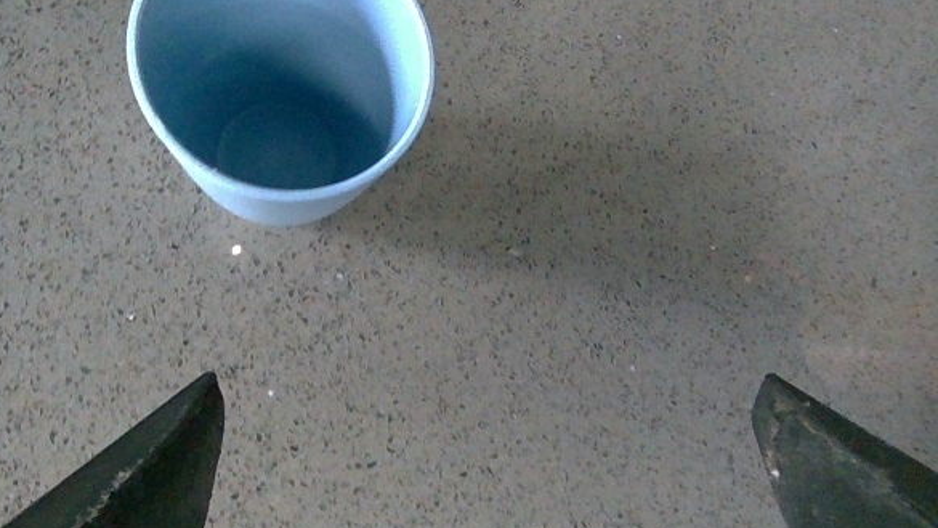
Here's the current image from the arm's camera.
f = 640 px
**In the approach direction, what's the distance between the fingertips and the blue cup? Tell me briefly.**
164 millimetres along the approach axis.

**Estimate how far the blue cup sits to the left or right of the gripper tips. Tell me briefly.**
For the blue cup: 61 millimetres left.

